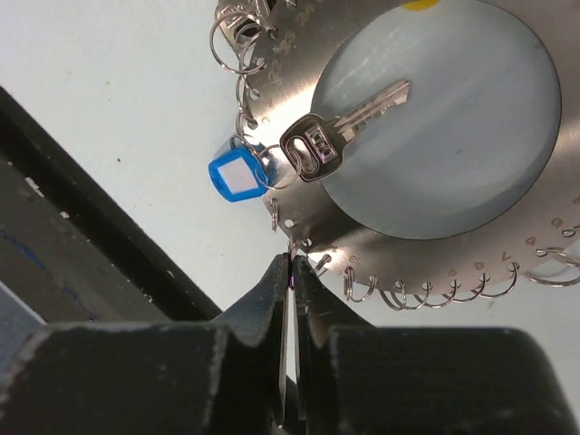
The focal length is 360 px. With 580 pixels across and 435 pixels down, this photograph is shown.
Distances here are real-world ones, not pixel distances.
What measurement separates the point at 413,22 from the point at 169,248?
0.17 meters

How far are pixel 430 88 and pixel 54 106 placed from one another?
0.640 feet

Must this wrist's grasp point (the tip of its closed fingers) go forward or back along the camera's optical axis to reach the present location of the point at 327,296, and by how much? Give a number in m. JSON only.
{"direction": "back", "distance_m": 0.054}

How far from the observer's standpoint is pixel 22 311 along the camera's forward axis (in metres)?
0.31

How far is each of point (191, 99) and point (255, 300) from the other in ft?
0.37

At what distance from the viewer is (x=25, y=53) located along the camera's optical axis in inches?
7.27

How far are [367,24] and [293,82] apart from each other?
0.112 feet

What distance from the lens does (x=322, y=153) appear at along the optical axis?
0.14m

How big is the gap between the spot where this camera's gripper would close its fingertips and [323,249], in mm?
25

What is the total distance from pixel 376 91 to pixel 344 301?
103 millimetres

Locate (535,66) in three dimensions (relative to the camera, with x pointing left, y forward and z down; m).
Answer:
(-0.083, 0.121, -0.053)

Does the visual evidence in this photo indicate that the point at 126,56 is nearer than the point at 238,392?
No

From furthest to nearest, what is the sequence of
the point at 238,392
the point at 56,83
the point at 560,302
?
the point at 56,83
the point at 560,302
the point at 238,392

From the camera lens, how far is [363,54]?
13.5 cm

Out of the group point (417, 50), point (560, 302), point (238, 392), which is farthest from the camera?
point (560, 302)

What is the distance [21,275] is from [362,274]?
27.4 cm

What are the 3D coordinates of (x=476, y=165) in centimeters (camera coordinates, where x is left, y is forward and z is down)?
(-7.3, 14.1, -2.2)

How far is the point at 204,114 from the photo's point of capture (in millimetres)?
168

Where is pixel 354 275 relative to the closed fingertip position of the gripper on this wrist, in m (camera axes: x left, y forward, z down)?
(-0.030, 0.021, 0.010)

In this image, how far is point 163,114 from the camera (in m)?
0.17

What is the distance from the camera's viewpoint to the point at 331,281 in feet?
0.60

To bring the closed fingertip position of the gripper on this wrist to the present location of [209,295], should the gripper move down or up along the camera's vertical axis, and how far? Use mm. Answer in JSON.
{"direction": "down", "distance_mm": 32}

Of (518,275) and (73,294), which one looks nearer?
(518,275)

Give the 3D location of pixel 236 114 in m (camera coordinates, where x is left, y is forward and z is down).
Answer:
(0.026, 0.163, -0.048)

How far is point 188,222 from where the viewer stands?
203mm

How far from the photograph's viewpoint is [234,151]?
15.7 centimetres

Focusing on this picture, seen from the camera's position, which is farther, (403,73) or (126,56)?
(126,56)
